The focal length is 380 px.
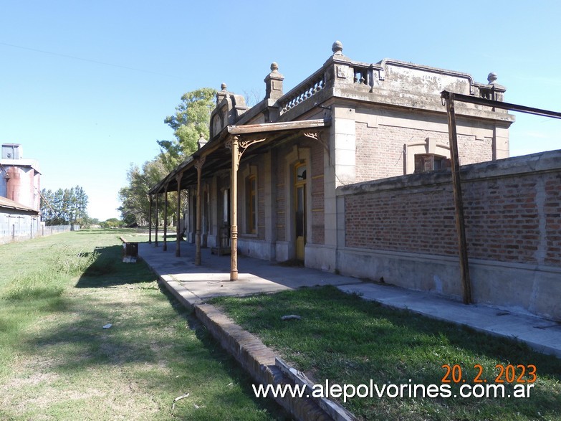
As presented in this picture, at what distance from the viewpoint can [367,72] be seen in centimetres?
991

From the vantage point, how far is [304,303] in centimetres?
597

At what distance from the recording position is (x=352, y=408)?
2.64m

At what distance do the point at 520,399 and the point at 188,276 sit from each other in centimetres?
763

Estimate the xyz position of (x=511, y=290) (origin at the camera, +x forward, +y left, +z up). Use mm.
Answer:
(5234, -3158, -1085)

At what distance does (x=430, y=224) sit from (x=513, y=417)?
179 inches

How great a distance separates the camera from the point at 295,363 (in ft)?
11.4

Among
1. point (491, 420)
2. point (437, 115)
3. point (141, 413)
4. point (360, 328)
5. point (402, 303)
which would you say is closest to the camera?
point (491, 420)

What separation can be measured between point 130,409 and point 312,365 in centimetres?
156

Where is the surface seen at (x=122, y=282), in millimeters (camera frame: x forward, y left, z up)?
(9711, 4009, -1814)

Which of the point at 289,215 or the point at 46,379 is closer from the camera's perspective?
the point at 46,379

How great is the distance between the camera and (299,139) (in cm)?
1114

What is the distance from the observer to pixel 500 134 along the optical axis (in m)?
11.5

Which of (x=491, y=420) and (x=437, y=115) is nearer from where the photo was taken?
(x=491, y=420)

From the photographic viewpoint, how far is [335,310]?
5.43 metres

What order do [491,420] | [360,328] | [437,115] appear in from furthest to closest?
[437,115], [360,328], [491,420]

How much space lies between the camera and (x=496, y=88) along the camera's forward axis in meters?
11.2

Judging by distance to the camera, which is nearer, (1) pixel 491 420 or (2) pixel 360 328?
(1) pixel 491 420

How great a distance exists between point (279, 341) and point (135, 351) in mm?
1781

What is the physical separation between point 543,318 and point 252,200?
1171cm

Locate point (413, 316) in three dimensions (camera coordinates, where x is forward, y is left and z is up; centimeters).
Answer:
(506, -176, -140)

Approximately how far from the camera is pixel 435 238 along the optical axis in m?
6.61

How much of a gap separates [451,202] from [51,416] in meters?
5.97
